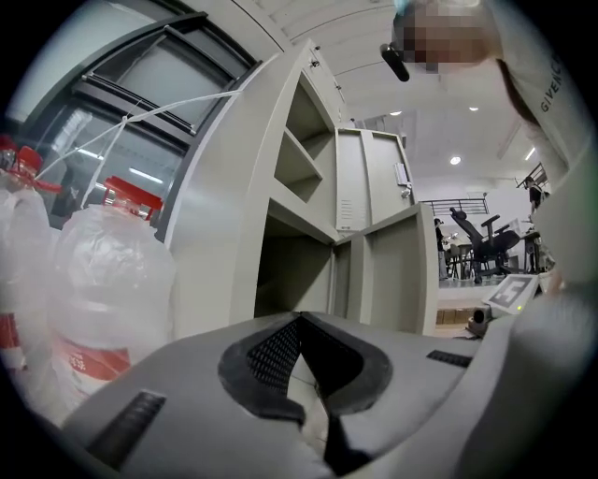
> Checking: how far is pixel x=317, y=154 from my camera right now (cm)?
Depth: 50.0 centimeters.
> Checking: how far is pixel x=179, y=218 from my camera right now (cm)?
Depth: 31.9 centimeters.
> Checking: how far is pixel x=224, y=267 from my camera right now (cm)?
Depth: 12.7 centimeters.
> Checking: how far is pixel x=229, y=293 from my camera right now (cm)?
Depth: 11.5 centimeters.
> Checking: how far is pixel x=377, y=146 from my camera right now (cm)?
Depth: 43.1 centimeters.
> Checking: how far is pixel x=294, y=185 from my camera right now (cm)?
Depth: 51.1 centimeters.
